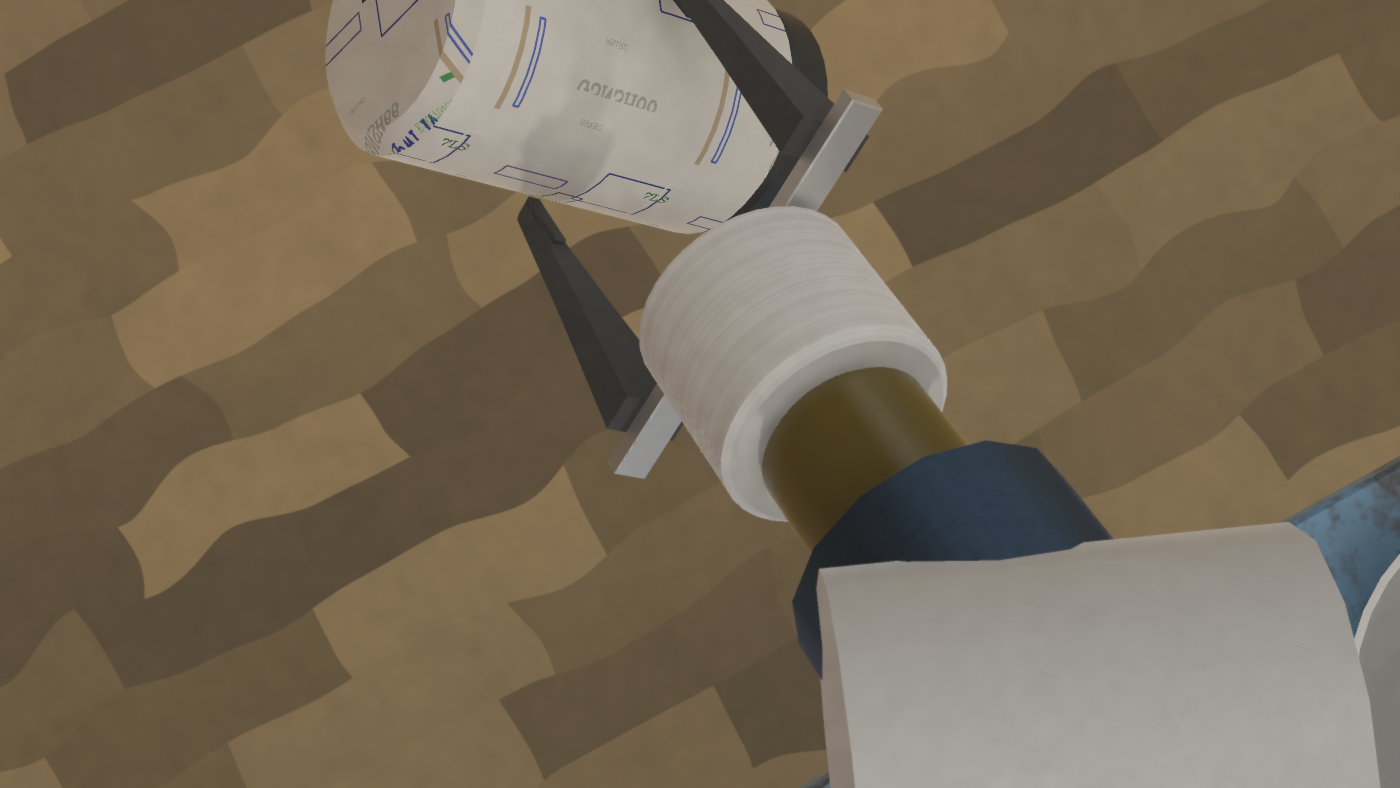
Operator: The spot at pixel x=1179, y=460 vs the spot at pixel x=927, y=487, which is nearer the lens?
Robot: the spot at pixel x=927, y=487
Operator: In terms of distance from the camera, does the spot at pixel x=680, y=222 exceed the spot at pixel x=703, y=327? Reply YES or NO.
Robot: YES
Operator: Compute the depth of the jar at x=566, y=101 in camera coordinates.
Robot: approx. 70.5 centimeters
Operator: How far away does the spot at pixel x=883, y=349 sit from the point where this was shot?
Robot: approx. 62.3 centimeters
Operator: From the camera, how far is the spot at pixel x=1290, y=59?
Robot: approx. 160.0 centimeters
